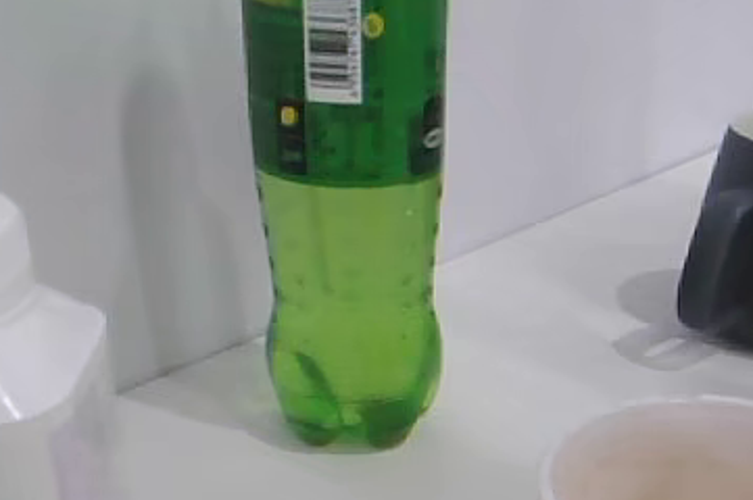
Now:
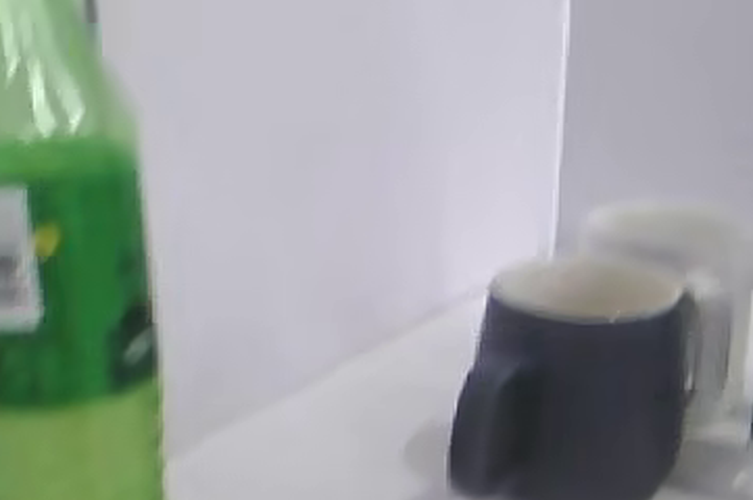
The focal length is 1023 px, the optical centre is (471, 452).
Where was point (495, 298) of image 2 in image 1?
[735, 134]
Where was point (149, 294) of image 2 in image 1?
[446, 87]
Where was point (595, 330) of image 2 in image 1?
out of view
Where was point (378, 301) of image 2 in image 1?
[592, 157]
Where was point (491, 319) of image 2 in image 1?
[728, 154]
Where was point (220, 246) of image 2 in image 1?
[463, 81]
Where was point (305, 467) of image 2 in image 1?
[527, 299]
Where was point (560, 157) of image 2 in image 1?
out of view
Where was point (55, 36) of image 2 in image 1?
out of view
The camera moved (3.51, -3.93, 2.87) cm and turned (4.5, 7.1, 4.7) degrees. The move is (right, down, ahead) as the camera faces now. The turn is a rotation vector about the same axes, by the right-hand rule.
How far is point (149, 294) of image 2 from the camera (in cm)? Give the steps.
Same point in image 1: (446, 87)
Lens distortion: small
Corrected for the turn = (446, 87) rotated by (-4.5, -7.1, -4.7) degrees = (294, 180)
Disparity in x = 294 - 149 = 145 px
Pixels from centre = 294 - 471 = -177 px
Depth = (focal length * move right - pixels from centre * move ahead) / disparity = (1023 * 3.51 - (-177) * 2.87) / 145 = (3590.73 - (-507.99)) / 145 = 4098.72 / 145 = 28.3 cm
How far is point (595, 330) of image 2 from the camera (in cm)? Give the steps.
Same point in image 1: out of view, so can't triangulate
Estimated depth: about 38.1 cm
